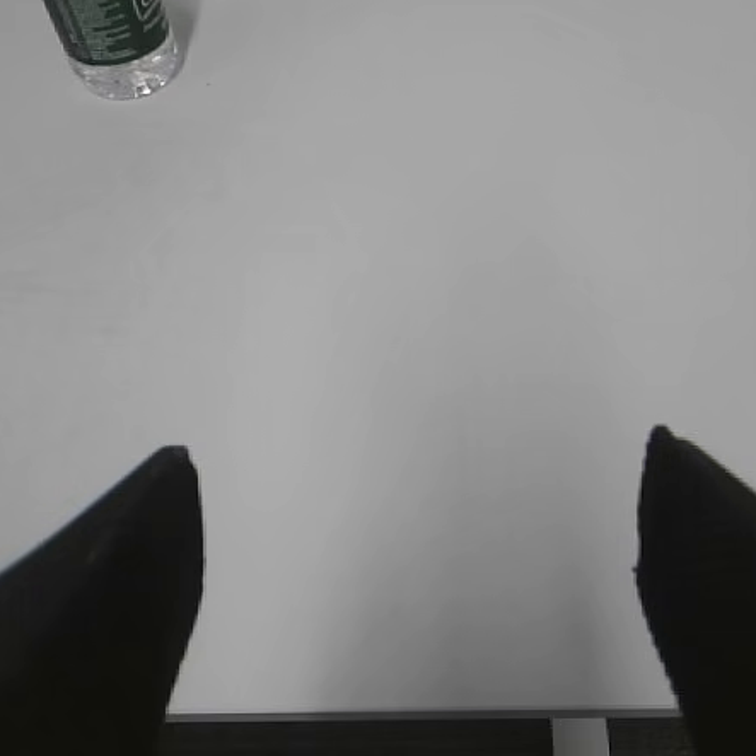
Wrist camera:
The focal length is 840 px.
Please give the three-axis offset from the jaws to the bottle @ x=103, y=14. Answer in millimeters. A rough figure will do.
Answer:
Left: 157 millimetres; up: 34 millimetres; forward: 367 millimetres
